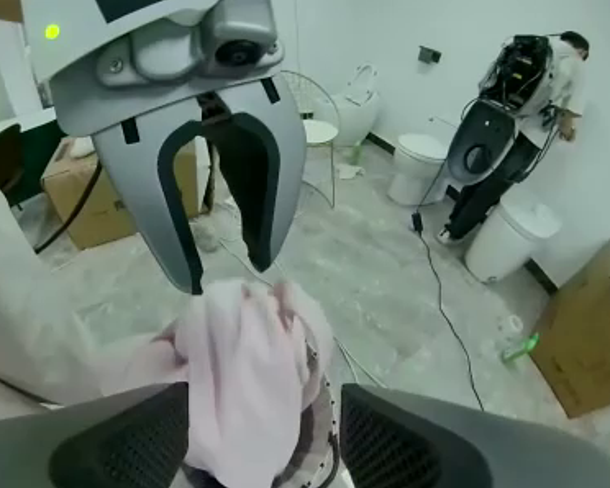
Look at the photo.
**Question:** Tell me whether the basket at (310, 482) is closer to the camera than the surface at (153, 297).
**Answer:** yes

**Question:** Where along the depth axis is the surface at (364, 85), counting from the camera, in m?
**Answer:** 2.199 meters

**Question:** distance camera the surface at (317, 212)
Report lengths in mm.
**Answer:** 1619 millimeters

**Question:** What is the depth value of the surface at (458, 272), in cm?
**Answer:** 147.4 centimeters

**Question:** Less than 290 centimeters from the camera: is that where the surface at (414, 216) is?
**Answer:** yes

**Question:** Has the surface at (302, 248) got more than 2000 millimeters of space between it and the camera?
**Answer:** no

